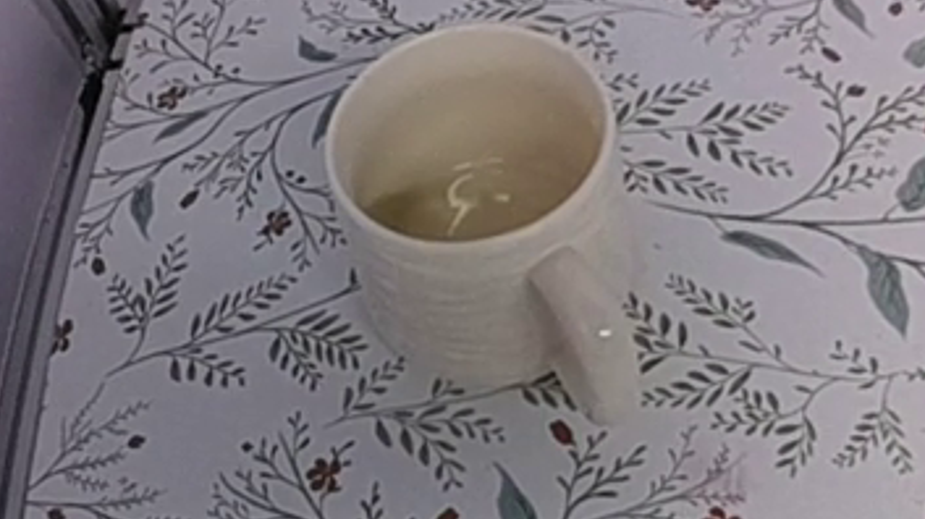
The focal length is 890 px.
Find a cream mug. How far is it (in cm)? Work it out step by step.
Position in the image: (472, 158)
Endpoints: (454, 27), (504, 383)
Size in the image = sqrt((504 - 454)^2 + (383 - 27)^2) = 359 px
True size: about 12.1 cm
Depth = focal length * true size / size in the image = 890 * 12.1 / 359 = 30.0 cm
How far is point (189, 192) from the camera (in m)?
0.377
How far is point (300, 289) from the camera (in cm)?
34.7
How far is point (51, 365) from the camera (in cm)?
34.7
